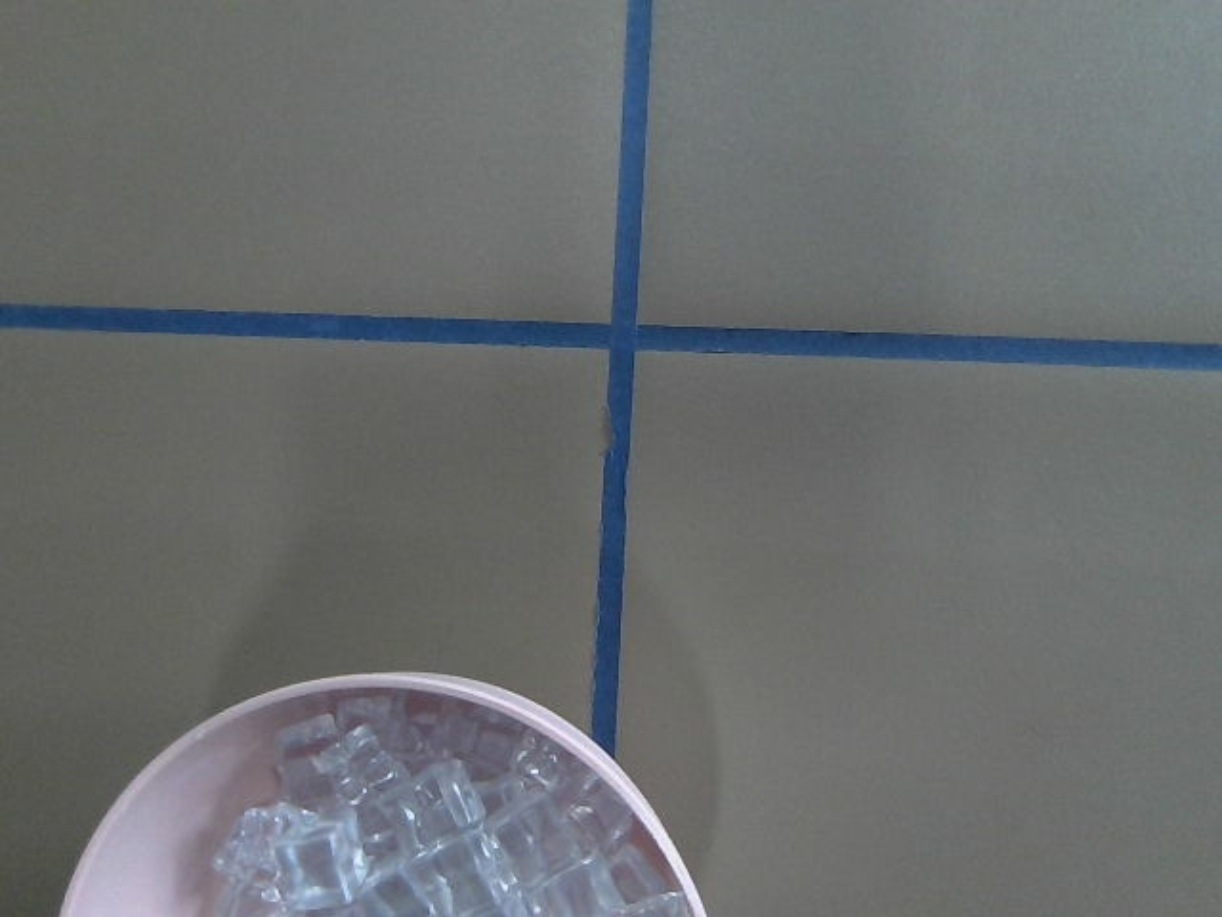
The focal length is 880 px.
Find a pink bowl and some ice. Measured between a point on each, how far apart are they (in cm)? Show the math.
Pink bowl: pixel (142, 868), depth ≈ 28.9 cm
Ice: pixel (319, 858), depth ≈ 29.2 cm
Offset in the image plane ≈ 5.8 cm
Depth offset = 29.2 − 28.9 = 0.3 cm
Distance = √(offset in the image plane² + depth offset²) = √(5.8² + 0.3²) = 5.8 cm
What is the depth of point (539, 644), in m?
0.355
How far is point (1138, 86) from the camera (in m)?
0.345
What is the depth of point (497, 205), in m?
0.360
